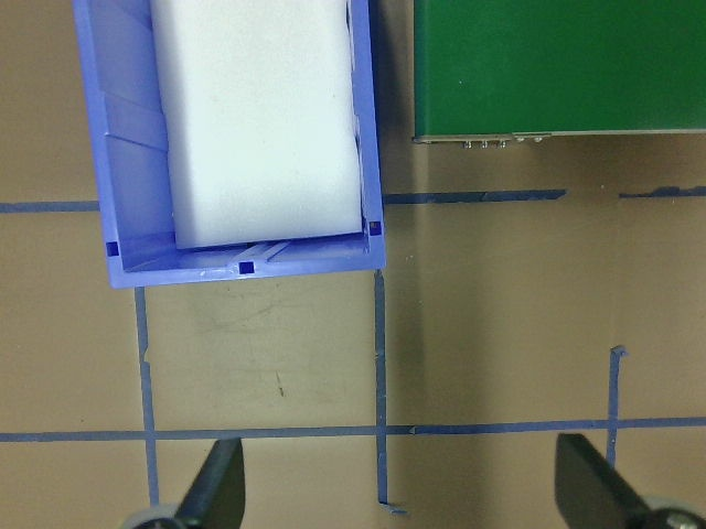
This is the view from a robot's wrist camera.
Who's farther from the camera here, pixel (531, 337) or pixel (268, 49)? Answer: Pixel (531, 337).
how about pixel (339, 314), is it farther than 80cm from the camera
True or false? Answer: False.
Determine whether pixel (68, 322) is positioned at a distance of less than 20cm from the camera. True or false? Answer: False.
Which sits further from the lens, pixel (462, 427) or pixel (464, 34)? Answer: Pixel (462, 427).
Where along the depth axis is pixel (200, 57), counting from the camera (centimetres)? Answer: 45.6cm.
